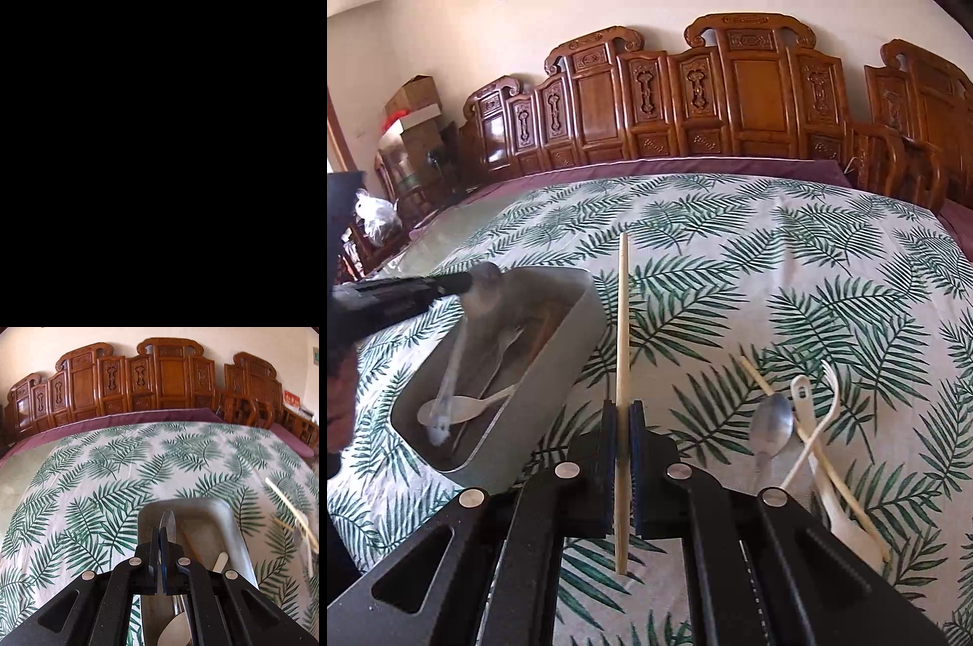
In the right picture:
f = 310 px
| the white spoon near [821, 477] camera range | 15.7 centimeters |
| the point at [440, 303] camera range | 39.2 centimeters |
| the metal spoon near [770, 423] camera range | 18.8 centimeters |
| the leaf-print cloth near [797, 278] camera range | 29.9 centimeters |
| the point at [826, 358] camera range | 22.3 centimeters |
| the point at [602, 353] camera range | 26.7 centimeters |
